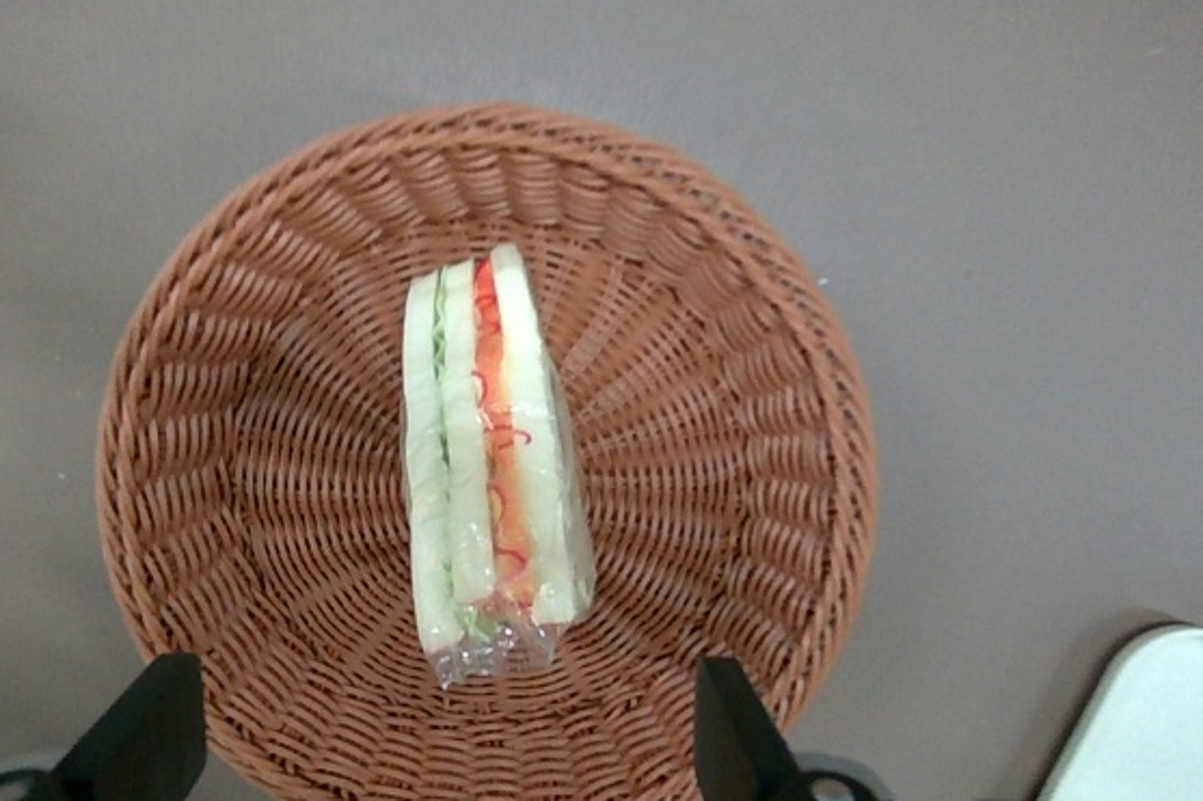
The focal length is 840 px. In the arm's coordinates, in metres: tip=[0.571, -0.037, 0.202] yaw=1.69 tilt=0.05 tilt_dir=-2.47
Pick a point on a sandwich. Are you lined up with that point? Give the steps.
Sandwich: pixel (493, 467)
Spot straight below the gripper: (482, 542)
Gap right in the picture ≈ 0.003 m
Gap up in the picture ≈ 0.019 m
Picture right, in the arm's axes = (cos(yaw), sin(yaw)) = (cos(1.69), sin(1.69)) = (-0.119, 0.993)
Picture up, in the arm's axes = (-sin(yaw), cos(yaw)) = (-0.993, -0.119)
Move = gap right · picture right + gap up · picture up = 0.003 · (-0.119, 0.993) + 0.019 · (-0.993, -0.119) = (-0.019, 0.001) m
Goal = tip + move = (0.571, -0.037) + (-0.019, 0.001) = (0.552, -0.036) m
Length of the move = √((-0.019)² + 0.001²) = 0.019 m
Lined up (within 0.02 m)? 0.019 < 0.02, so yes
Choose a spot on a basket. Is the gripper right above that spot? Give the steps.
Basket: pixel (255, 523)
Spot straight below the gripper: (482, 542)
Gap right in the picture ≈ -0.105 m
Gap up in the picture ≈ -0.024 m (measured parallel to the ground, though from here the point appears above the landing spot)
Picture right, in the arm's axes = (cos(yaw), sin(yaw)) = (cos(1.69), sin(1.69)) = (-0.119, 0.993)
Picture up, in the arm's axes = (-sin(yaw), cos(yaw)) = (-0.993, -0.119)
Move = gap right · picture right + gap up · picture up = -0.105 · (-0.119, 0.993) + (-0.024) · (-0.993, -0.119) = (0.036, -0.101) m
Goal = tip + move = (0.571, -0.037) + (0.036, -0.101) = (0.607, -0.138) m
Length of the move = √(0.036² + (-0.101)²) = 0.107 m
Lined up (within 0.02 m)? 0.107 ≥ 0.02, so no
